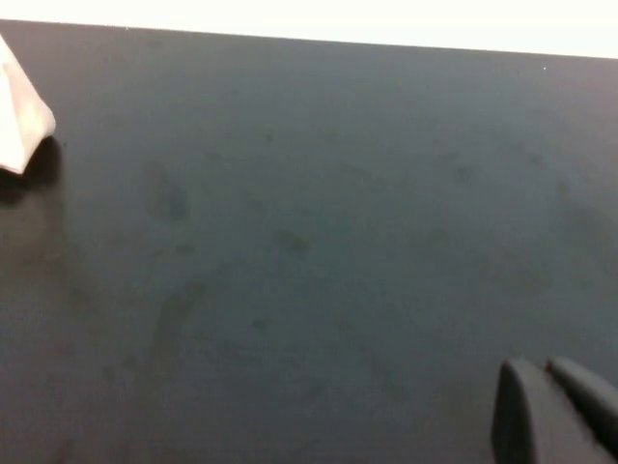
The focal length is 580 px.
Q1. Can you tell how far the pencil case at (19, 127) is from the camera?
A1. I'd estimate 0.339 m.

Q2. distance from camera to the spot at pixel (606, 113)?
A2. 0.505 m, roughly.

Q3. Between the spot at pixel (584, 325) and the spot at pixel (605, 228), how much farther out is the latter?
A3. by 0.066 m

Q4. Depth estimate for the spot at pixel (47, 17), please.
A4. About 0.496 m.

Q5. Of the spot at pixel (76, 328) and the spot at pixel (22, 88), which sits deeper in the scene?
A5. I'd go with the spot at pixel (22, 88).

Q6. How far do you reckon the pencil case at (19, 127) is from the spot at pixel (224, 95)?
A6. That's roughly 0.151 m.

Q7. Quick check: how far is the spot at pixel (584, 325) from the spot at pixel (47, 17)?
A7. Estimated: 0.471 m.

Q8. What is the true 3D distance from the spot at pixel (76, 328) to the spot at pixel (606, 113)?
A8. Around 0.461 m, point to point.

